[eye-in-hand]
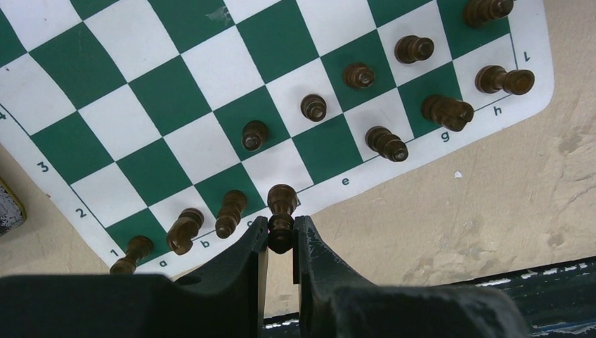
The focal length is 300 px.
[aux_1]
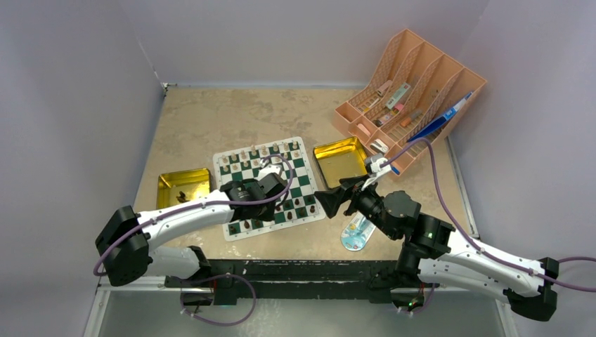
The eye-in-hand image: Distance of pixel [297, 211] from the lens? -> Its depth is about 21.6 cm.
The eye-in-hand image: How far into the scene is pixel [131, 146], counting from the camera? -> Depth: 19.4 cm.
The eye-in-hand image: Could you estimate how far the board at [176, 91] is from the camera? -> I'd estimate 18.3 cm.
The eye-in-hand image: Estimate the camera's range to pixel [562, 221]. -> 23.3 cm or so.
